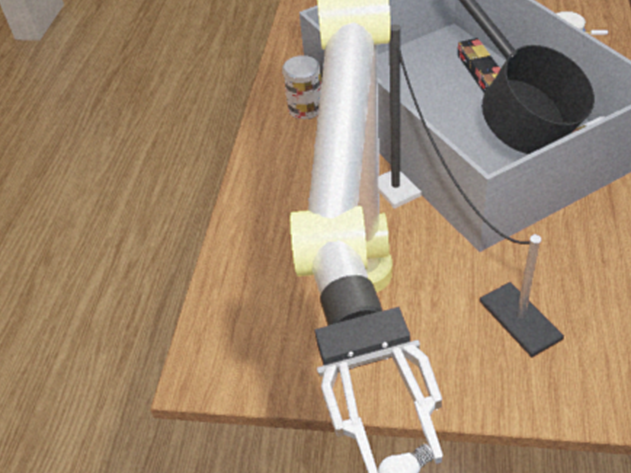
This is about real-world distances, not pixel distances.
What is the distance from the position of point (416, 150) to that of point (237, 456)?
0.96 m

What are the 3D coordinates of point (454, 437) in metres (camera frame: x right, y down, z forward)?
(0.199, 0.287, 1.089)

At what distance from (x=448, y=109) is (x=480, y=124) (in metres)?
0.08

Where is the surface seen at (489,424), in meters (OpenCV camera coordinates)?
(0.247, 0.267, 1.081)

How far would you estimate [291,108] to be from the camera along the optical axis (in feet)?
5.16

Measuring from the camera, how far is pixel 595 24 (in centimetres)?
173.8

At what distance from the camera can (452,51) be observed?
1.70 m

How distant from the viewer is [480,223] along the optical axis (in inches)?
49.38

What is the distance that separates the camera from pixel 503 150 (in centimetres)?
146.6

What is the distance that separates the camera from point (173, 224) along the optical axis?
8.104 feet

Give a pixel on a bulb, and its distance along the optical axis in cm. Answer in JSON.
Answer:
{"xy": [403, 469], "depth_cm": 64.8}

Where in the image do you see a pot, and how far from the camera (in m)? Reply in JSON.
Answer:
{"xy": [534, 85], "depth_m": 1.413}

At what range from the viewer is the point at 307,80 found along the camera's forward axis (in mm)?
1512

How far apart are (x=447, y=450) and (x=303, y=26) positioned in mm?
1053

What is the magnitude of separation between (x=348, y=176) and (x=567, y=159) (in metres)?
0.59

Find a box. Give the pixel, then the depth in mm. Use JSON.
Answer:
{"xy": [477, 61], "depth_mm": 1609}

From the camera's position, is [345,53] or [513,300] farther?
[513,300]

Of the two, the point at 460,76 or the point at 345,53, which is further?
the point at 460,76

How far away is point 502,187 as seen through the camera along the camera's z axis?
1210 millimetres

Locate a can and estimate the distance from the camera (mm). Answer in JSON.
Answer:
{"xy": [303, 86], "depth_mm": 1519}
